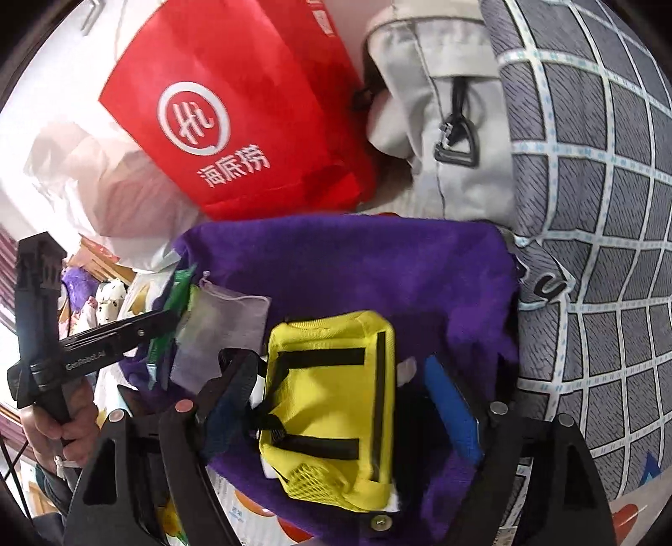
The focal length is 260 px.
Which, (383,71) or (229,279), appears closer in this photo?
(383,71)

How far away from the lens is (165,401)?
185mm

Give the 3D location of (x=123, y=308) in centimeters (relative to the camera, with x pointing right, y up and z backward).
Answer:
(-43.6, -4.5, -38.1)

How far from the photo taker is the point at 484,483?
0.136ft

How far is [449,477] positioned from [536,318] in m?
0.089

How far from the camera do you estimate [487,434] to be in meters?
0.060

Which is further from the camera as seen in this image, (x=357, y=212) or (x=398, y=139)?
(x=357, y=212)

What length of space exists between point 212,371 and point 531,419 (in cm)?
22.7

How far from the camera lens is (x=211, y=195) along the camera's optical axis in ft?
0.880

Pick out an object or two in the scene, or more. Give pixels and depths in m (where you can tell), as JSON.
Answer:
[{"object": "grey bag", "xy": [454, 139], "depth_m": 0.142}, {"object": "checked grey cloth", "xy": [597, 210]}, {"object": "yellow pouch", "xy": [332, 403], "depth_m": 0.108}]

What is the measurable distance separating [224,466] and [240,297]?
14.5 cm

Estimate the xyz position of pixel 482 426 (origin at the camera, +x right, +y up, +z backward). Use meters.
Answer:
(0.042, -0.042, -0.061)

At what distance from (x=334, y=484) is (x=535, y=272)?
13.0 centimetres

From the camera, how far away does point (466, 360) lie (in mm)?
124

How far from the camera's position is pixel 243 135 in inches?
7.14

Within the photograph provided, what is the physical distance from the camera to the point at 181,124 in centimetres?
17.1

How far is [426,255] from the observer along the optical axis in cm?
16.8

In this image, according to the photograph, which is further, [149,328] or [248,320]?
[248,320]
